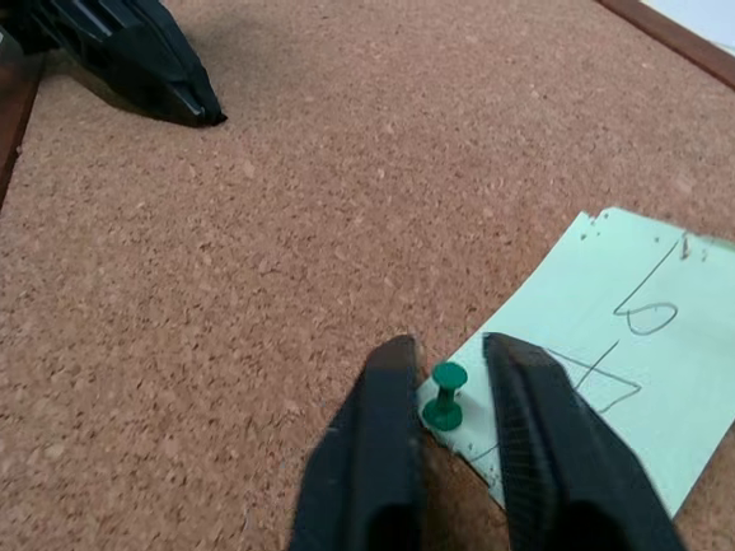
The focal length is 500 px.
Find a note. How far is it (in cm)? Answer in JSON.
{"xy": [665, 321], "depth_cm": 11.2}
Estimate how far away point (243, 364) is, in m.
0.108
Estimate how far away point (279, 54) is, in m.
0.207
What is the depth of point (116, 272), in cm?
12.5
